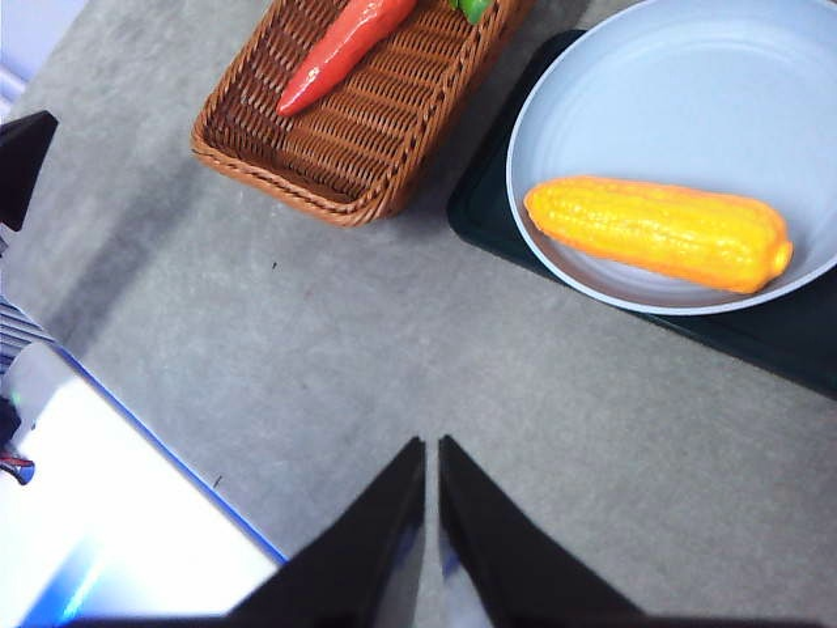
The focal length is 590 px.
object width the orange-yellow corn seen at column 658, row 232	0.044 m
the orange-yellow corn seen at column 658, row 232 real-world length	0.133 m
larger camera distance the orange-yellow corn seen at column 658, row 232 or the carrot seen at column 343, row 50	The carrot
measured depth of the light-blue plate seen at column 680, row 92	0.353 m
